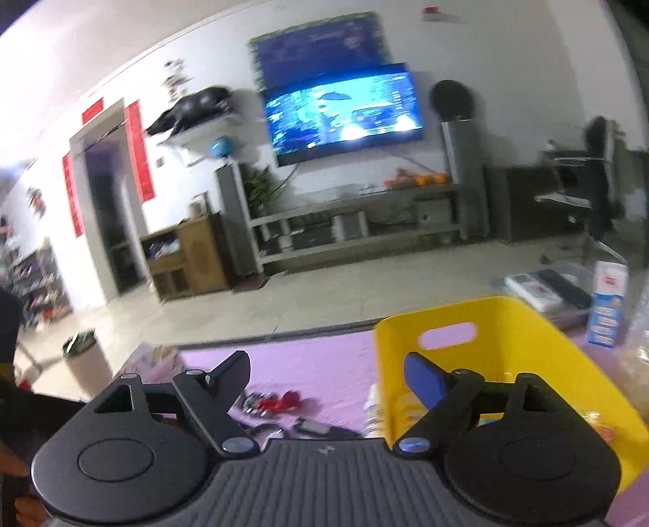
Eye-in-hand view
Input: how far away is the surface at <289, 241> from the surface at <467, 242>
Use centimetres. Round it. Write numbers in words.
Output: One hundred forty-seven centimetres
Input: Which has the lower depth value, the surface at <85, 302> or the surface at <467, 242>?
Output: The surface at <467, 242>
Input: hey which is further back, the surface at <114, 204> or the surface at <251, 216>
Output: The surface at <114, 204>
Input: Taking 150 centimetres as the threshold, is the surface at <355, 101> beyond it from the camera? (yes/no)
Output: Yes
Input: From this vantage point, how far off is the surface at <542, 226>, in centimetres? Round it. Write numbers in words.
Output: One hundred eighty-eight centimetres
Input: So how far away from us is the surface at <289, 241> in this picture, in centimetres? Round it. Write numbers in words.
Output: Two hundred forty-seven centimetres
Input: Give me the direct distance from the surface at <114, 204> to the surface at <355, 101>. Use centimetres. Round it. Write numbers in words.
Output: Three hundred thirty-four centimetres
